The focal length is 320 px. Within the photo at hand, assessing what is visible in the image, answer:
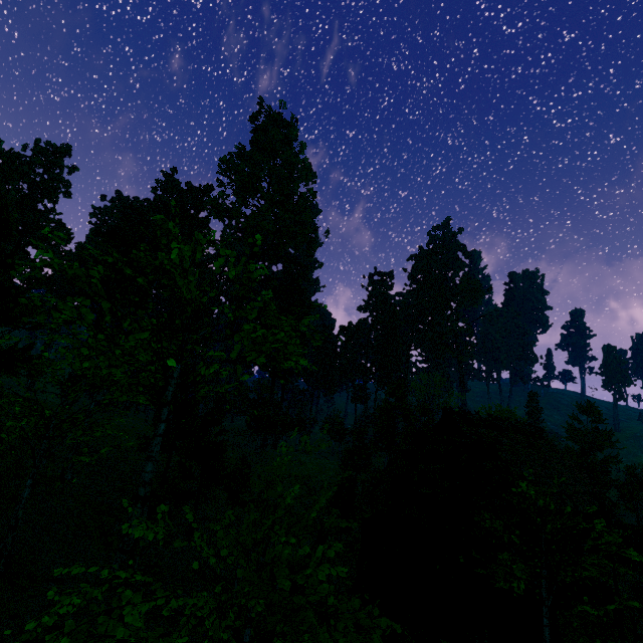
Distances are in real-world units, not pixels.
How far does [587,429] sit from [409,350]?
29412 mm

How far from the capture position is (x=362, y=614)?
14.1ft

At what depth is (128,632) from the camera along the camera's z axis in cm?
376

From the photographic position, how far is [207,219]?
52406mm

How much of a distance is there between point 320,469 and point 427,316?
38.1m

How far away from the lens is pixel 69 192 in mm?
41781

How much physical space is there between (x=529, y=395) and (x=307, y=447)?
70.8 m

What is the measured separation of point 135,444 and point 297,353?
7697 millimetres

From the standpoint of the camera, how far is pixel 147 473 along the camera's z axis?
12375mm

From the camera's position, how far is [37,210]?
40250 millimetres

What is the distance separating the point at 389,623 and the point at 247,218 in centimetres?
4827

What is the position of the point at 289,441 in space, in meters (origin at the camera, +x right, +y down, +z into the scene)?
(-6.66, 25.28, 67.69)

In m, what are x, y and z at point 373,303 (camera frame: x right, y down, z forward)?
(10.62, -3.61, 66.00)

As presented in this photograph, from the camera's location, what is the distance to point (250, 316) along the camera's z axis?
16.9 meters

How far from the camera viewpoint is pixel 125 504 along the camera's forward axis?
485 centimetres

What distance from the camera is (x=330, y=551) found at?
3.48 meters

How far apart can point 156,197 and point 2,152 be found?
1833cm

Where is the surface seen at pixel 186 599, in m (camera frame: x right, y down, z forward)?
(-1.51, 3.10, 3.58)
